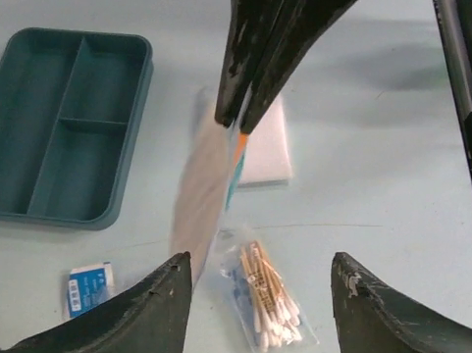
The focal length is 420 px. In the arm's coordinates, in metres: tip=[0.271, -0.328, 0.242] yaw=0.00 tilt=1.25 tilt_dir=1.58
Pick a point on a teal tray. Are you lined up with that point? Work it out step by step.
Teal tray: at (45, 163)
Going straight down, the gripper lands at: (269, 333)
Offset right in the image ≈ -0.212 m
Offset up in the image ≈ 0.153 m
Image right, in the arm's axes = (cos(yaw), sin(yaw)) = (cos(0.00), sin(0.00)) = (1.000, 0.000)
Image up, in the arm's axes = (-sin(yaw), cos(yaw)) = (0.000, 1.000)
Move = offset right * image right + offset up * image up = -0.212 * (1.000, 0.000) + 0.153 * (0.000, 1.000) = (-0.212, 0.153) m
Goal = tip + move = (0.271, -0.328) + (-0.212, 0.153) = (0.059, -0.175) m
Length of the move = sqrt((-0.212)^2 + 0.153^2) = 0.261 m
Lined up (within 0.02 m)? 0.261 >= 0.02, so no
